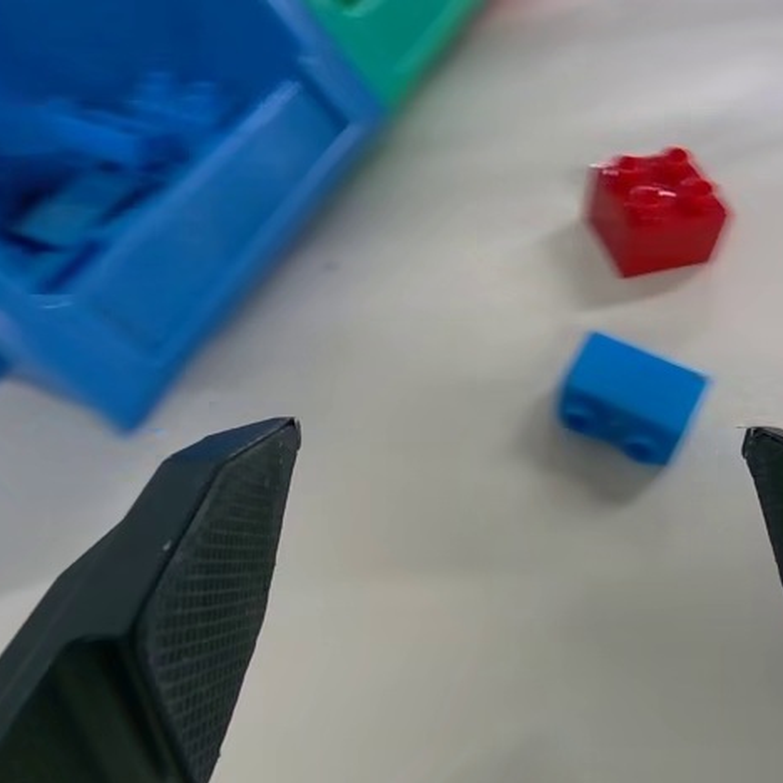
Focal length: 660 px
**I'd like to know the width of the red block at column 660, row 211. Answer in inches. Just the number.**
1.6

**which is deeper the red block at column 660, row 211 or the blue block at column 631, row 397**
red block

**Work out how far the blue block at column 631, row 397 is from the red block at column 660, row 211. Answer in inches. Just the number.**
2.5

